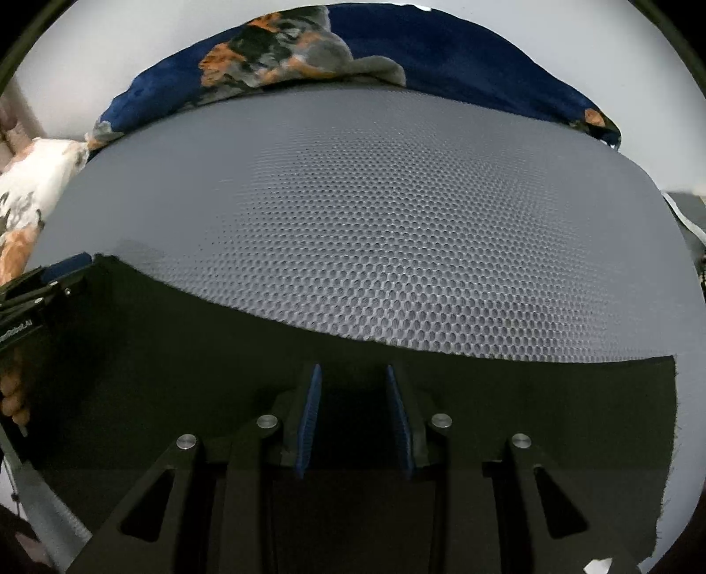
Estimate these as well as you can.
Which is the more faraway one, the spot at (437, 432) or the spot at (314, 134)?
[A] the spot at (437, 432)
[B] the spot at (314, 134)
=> [B] the spot at (314, 134)
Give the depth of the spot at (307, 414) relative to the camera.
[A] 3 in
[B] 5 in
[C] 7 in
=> [A] 3 in
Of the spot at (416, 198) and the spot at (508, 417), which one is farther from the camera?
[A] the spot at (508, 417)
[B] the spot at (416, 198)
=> [B] the spot at (416, 198)
